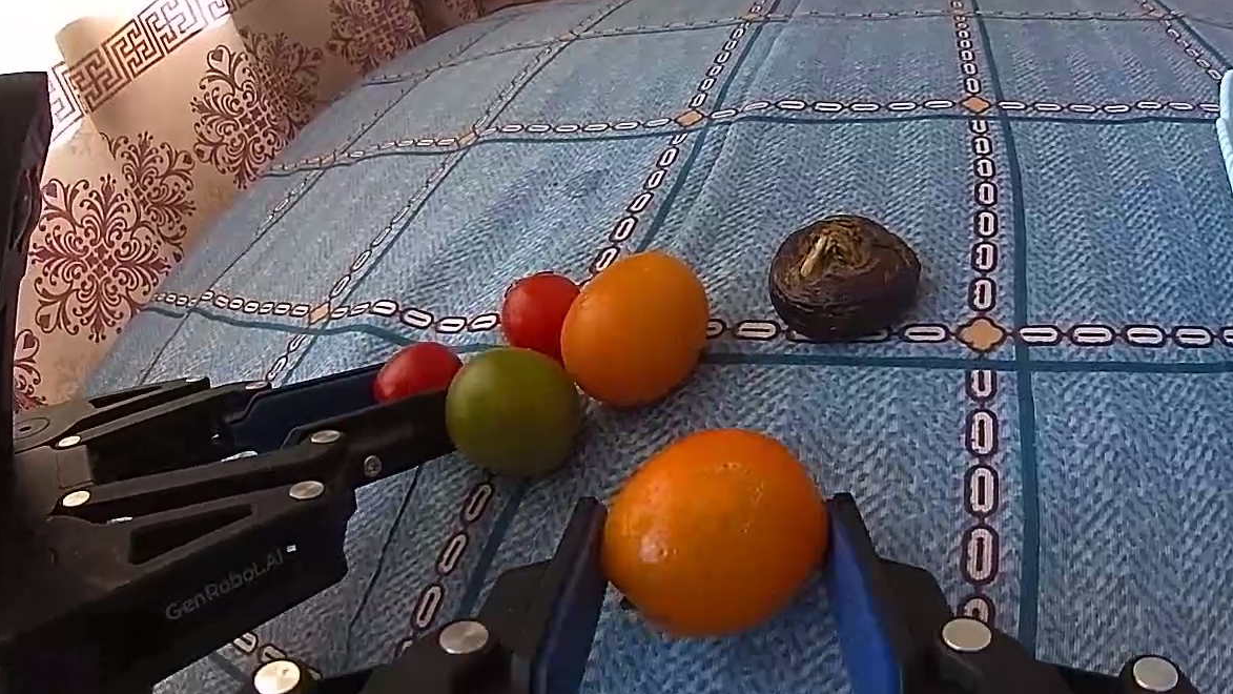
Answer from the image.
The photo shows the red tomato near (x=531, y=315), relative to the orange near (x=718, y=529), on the left.
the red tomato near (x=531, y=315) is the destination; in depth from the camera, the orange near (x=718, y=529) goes farther
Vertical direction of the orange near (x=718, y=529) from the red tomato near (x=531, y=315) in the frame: down
